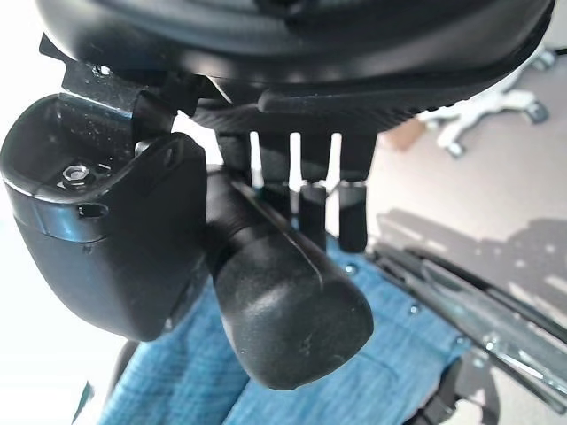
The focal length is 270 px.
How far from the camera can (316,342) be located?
0.064 metres

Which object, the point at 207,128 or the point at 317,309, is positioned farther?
the point at 207,128

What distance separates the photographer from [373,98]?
0.206 ft

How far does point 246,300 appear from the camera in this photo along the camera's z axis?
64 millimetres

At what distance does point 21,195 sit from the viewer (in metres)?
0.054

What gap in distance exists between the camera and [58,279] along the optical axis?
66mm

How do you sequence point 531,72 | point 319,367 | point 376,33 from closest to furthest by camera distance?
1. point 376,33
2. point 319,367
3. point 531,72

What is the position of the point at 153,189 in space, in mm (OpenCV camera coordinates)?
(-30, -7, 62)

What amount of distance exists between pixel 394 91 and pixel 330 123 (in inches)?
0.89

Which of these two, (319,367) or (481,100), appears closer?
(319,367)

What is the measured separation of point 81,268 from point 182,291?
0.025 m

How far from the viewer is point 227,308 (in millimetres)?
72

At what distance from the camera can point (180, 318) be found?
77 millimetres

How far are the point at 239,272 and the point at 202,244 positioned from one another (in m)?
0.019

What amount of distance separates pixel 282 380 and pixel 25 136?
0.284 feet

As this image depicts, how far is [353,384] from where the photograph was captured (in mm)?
227

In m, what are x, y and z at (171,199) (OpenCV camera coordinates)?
(-0.028, -0.005, 0.067)

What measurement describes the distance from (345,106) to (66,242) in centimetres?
7.2

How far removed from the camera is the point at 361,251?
0.136 meters

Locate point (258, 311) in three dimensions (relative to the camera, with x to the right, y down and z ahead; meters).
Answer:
(-0.005, 0.021, 0.061)

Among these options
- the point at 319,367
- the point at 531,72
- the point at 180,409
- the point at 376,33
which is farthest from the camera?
the point at 531,72

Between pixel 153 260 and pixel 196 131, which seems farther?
pixel 196 131

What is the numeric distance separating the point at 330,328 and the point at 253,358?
22 millimetres
